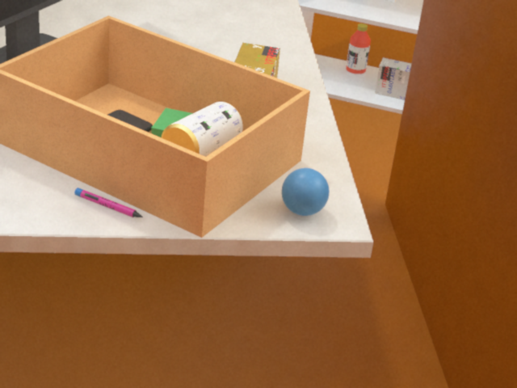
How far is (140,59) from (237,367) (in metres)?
0.744

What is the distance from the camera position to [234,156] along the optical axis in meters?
1.351

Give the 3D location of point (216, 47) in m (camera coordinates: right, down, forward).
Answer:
(-0.076, -0.268, 1.853)

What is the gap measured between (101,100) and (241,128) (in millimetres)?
275

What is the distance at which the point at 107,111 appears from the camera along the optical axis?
1.614 metres

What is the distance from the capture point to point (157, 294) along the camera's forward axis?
2254 millimetres

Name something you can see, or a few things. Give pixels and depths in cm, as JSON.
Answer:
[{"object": "can", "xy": [206, 128], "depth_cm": 143.1}, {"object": "marker", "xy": [107, 203], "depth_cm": 138.9}]

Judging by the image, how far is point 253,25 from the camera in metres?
1.948

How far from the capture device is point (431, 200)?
7.326 ft

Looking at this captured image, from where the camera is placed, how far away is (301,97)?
4.801 ft

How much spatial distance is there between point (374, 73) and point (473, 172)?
1333 mm

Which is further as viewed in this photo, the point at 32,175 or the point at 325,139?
the point at 325,139

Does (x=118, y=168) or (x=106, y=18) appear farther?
(x=106, y=18)

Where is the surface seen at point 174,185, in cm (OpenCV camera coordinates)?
(-11.2, -1.1, 134.3)

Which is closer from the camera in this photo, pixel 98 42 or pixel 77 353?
pixel 98 42

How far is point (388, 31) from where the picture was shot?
3.571 m

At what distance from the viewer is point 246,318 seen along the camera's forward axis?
7.265 feet

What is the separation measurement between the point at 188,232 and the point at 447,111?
3.098 feet
